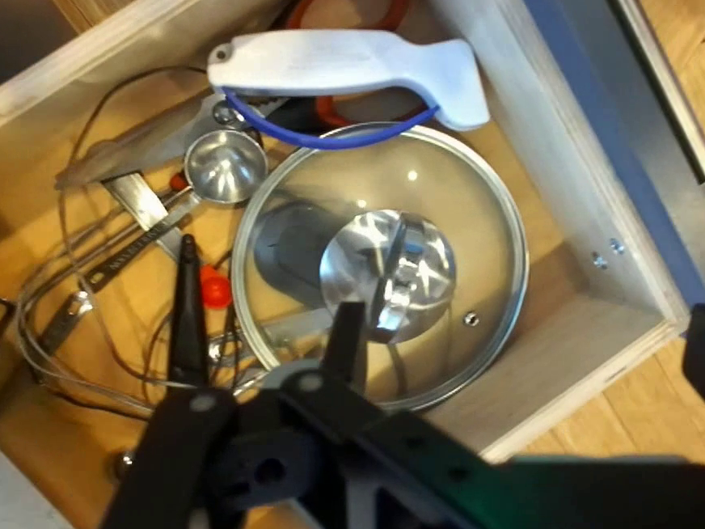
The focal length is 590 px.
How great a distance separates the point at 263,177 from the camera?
0.33m

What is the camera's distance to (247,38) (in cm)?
29.9

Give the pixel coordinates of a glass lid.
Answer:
[493, 209]

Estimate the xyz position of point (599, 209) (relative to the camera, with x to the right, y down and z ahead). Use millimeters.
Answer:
(123, -28, 286)

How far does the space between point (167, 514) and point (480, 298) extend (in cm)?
29.8

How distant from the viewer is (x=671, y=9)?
36.2 cm

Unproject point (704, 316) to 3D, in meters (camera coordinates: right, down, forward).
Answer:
(0.089, 0.013, 0.142)

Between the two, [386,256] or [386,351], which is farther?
[386,351]

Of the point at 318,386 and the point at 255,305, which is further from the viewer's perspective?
the point at 255,305

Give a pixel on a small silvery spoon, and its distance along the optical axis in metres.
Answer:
(225,167), 0.330 metres

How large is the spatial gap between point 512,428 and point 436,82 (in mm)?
186

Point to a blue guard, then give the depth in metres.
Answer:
[322,141], 0.308 metres

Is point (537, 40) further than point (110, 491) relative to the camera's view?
No

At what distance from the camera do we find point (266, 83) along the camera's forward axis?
0.30m

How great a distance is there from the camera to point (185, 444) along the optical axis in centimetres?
10.0

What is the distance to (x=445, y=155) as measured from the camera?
13.57 inches

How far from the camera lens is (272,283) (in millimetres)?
344

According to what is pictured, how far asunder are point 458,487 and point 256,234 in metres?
0.27

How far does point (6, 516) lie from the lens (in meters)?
0.22

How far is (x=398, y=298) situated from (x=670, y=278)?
137 millimetres
